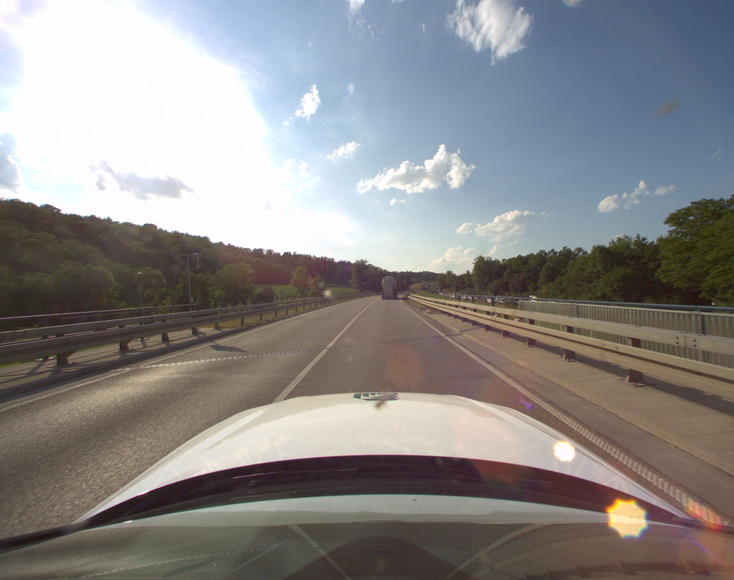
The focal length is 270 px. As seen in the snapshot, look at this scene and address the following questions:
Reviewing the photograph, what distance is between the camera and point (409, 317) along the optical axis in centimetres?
1567

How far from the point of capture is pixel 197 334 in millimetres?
9661

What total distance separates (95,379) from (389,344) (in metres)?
6.24

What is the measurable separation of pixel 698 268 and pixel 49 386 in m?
56.3

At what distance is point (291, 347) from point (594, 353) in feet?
22.3

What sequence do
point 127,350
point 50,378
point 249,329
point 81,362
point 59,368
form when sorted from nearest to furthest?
point 50,378, point 59,368, point 81,362, point 127,350, point 249,329

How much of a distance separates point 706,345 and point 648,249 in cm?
7033

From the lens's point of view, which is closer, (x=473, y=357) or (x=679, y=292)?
(x=473, y=357)

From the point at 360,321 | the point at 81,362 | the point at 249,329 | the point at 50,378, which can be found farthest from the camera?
the point at 360,321

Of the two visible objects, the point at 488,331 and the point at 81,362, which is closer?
the point at 81,362

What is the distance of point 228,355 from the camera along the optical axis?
6799 millimetres

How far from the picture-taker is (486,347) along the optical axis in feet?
23.7

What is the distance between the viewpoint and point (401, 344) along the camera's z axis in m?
7.90

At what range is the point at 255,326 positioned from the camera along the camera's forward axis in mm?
12602

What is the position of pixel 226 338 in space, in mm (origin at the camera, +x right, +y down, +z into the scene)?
(-5014, 1709, 9461)

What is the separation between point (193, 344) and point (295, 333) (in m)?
3.21

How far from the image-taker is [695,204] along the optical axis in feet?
127

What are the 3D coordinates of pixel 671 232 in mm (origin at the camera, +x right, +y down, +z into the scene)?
(44414, -8154, 40686)

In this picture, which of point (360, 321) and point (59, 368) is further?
point (360, 321)

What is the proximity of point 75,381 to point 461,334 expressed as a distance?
9570mm

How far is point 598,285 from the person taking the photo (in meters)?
59.8

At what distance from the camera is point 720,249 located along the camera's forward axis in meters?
31.0

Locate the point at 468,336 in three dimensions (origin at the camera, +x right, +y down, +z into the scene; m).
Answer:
(3.07, 1.51, 8.75)
